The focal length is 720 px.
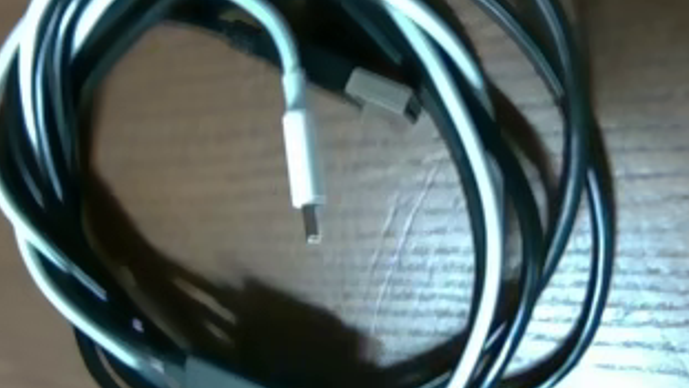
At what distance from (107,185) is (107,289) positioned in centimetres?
2.7

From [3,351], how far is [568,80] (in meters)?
0.190

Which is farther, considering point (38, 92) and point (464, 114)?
point (38, 92)

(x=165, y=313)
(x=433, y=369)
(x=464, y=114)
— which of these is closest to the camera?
(x=464, y=114)

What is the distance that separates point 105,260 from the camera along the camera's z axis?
199 millimetres

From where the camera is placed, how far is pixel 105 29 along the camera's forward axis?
0.535ft

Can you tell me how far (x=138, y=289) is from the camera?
19.8 cm

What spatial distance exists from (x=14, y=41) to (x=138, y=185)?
0.043 m

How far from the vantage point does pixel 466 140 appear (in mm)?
139

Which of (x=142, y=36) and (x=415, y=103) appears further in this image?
(x=142, y=36)

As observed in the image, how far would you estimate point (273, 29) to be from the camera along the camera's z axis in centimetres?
14.6

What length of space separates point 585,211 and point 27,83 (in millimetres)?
125

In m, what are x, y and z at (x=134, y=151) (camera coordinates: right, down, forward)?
(-0.052, -0.010, 0.184)

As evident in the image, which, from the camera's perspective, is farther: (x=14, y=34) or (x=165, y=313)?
(x=165, y=313)

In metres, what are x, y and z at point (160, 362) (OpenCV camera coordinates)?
(-0.046, 0.043, 0.183)

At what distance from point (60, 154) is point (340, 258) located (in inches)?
2.83

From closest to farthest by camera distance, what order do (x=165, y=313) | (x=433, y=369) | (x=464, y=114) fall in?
(x=464, y=114) < (x=433, y=369) < (x=165, y=313)

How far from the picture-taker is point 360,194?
0.162 meters

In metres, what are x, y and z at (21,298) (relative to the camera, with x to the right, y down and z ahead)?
(-0.095, 0.031, 0.219)

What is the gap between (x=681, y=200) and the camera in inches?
5.30

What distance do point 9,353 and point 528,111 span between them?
6.98 inches

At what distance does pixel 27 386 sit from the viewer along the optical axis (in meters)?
0.231

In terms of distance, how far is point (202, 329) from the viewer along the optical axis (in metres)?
0.194
